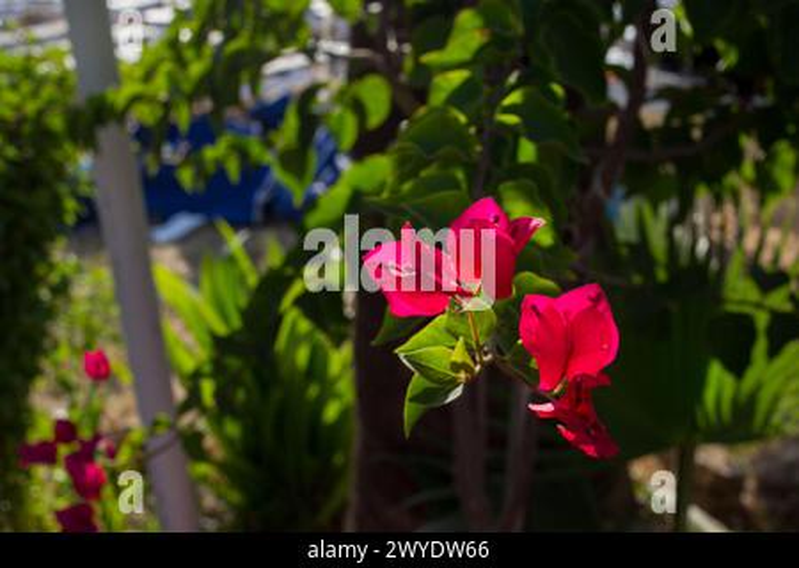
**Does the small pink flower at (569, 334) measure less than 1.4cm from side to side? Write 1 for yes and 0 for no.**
0

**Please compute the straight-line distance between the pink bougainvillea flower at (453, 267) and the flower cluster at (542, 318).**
3.8cm

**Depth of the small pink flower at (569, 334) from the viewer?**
50.5cm

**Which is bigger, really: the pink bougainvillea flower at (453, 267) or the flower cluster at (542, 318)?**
the flower cluster

